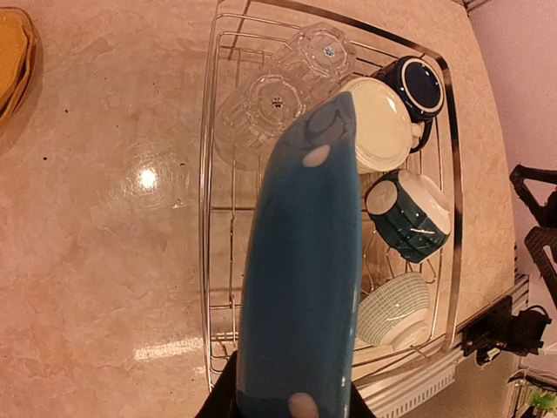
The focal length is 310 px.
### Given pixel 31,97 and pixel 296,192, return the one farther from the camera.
Pixel 31,97 is the farther one.

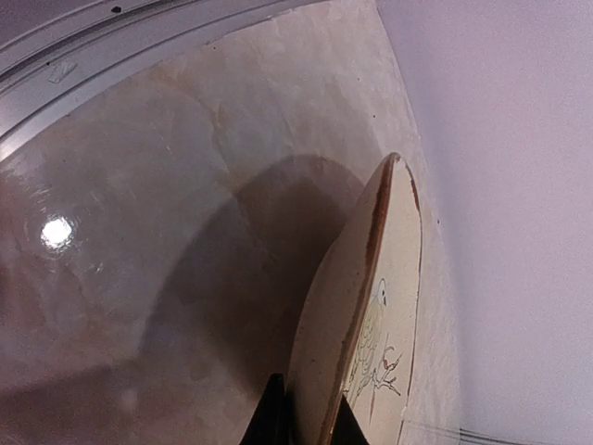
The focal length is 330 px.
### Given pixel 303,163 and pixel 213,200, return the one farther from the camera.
Pixel 303,163 is the farther one.

